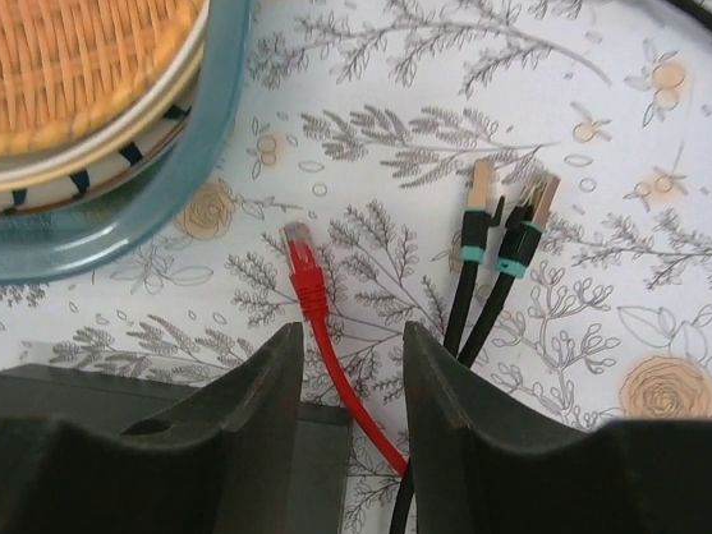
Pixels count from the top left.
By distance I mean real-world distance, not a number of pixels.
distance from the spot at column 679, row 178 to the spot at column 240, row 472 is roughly 220 millimeters
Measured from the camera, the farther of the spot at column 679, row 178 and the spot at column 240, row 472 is the spot at column 679, row 178.
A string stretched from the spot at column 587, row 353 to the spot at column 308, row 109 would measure 163 millimeters.
